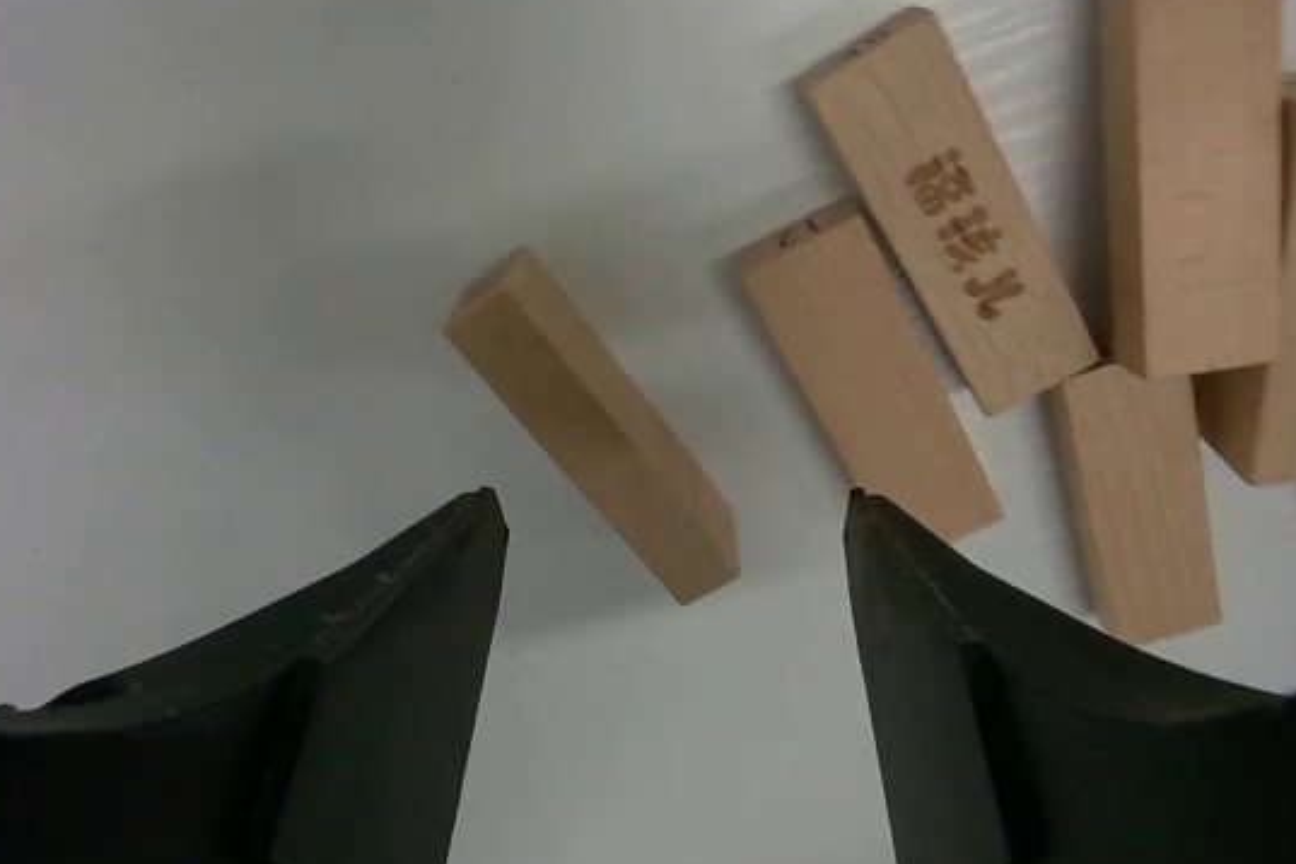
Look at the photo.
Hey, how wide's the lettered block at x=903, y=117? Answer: 2.4 cm
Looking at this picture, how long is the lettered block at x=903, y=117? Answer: 7.5 cm
